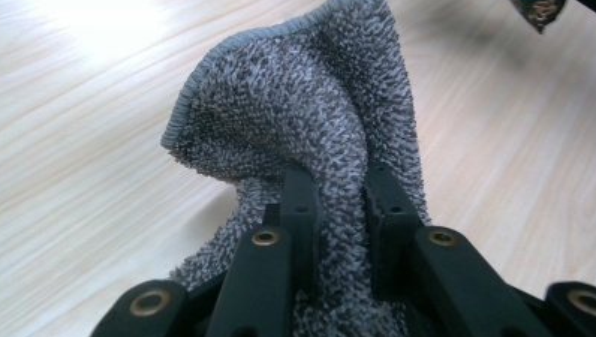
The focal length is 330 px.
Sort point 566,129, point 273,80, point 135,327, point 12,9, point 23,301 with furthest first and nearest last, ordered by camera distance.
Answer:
point 566,129 > point 12,9 > point 23,301 > point 273,80 > point 135,327

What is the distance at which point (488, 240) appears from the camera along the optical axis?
204 mm

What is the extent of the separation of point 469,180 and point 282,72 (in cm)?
18.8

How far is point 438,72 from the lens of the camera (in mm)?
268

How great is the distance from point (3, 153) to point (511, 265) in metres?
0.297

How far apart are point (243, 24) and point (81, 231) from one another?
17.8 cm

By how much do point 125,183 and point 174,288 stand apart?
0.449ft

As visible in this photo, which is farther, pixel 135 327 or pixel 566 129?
pixel 566 129

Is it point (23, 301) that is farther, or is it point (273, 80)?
point (23, 301)

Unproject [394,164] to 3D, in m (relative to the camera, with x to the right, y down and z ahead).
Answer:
(0.029, -0.001, 0.096)

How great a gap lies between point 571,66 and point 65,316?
44.2 cm

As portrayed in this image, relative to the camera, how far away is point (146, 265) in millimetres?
161

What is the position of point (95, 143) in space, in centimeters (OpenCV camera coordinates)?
(-11.4, -1.4, 18.4)

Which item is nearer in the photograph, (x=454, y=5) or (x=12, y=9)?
(x=12, y=9)

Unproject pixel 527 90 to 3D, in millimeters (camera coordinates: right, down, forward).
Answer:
(204, -69, 282)

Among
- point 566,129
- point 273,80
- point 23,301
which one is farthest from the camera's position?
point 566,129

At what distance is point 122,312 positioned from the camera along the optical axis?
0.055 m

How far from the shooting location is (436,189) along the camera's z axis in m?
0.214

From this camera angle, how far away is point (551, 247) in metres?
0.211

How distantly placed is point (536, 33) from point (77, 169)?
1.379ft

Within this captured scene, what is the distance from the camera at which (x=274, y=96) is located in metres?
0.086

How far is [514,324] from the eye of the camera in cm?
4.6

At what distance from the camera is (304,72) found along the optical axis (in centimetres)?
8.6
